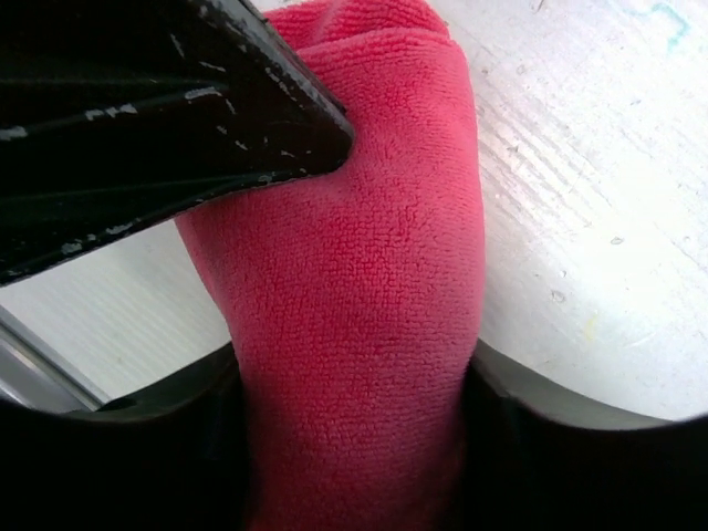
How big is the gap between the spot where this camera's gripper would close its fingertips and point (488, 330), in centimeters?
4.5

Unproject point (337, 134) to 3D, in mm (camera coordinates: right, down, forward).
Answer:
(-5, -28, 90)

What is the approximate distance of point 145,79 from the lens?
6.2 centimetres

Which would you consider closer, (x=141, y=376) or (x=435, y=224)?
(x=435, y=224)

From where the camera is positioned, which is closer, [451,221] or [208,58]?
[208,58]

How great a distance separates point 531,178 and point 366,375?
0.289 feet

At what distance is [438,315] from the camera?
9.4cm

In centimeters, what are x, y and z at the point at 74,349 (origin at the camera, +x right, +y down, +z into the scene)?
(-11.7, 3.1, 17.5)

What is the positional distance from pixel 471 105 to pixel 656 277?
84 mm

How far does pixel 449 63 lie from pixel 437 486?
0.317 ft

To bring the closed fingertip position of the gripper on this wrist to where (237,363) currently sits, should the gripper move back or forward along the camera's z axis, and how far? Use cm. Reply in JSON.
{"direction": "back", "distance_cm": 5.1}

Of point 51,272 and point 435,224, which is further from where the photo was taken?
point 51,272

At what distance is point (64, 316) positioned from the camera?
173 mm

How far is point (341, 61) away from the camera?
9.6cm

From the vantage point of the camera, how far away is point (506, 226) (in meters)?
0.14

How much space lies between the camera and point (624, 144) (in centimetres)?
13.2

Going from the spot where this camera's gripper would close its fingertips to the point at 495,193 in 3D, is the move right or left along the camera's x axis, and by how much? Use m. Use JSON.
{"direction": "right", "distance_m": 0.044}

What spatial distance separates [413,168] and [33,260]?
72mm

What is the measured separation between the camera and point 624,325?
0.14 meters

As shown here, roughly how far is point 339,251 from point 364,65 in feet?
0.14

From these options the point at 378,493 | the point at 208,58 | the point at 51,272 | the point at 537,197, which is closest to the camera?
the point at 208,58

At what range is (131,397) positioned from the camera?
0.08m

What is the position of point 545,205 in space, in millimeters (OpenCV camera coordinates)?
(59, -22, 139)

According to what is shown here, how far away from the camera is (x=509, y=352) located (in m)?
0.15

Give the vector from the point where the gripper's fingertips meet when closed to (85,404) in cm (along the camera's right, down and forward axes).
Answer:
(-11.5, 3.7, 3.1)

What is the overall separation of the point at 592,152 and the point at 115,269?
17.3 cm

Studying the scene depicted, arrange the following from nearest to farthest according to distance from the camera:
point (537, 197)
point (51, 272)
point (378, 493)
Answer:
point (378, 493)
point (537, 197)
point (51, 272)
